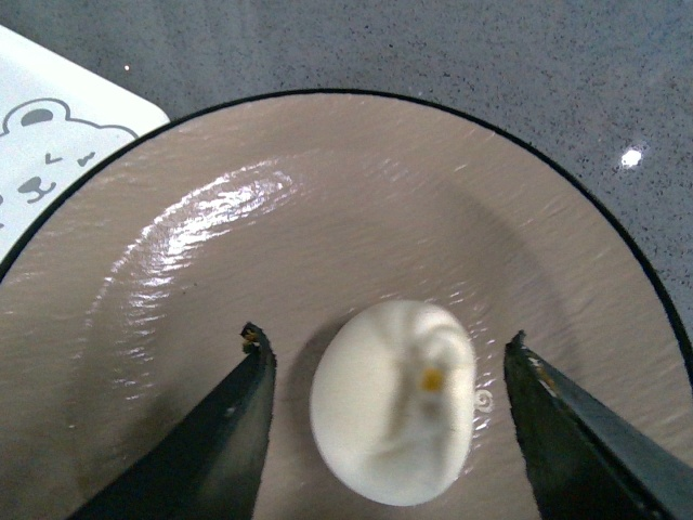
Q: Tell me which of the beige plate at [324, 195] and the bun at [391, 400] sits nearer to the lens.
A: Checking the beige plate at [324, 195] against the bun at [391, 400], the one with less depth is the bun.
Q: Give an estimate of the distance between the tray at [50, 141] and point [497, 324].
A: Straight-line distance, the tray at [50, 141] to point [497, 324]: 257 mm.
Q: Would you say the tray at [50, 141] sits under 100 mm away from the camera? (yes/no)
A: no
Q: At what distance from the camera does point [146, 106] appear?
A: As far as I can tell, point [146, 106] is 248 mm from the camera.
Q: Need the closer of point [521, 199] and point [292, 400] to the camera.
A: In this photo, of point [521, 199] and point [292, 400], the one closer to the camera is point [292, 400].
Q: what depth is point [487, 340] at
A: The distance between the lens and point [487, 340] is 150 mm.
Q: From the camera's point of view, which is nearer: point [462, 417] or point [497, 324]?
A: Out of point [462, 417] and point [497, 324], closest to the camera is point [462, 417].
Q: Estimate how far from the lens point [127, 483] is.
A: Relative to the camera, point [127, 483] sits at a depth of 60 mm.
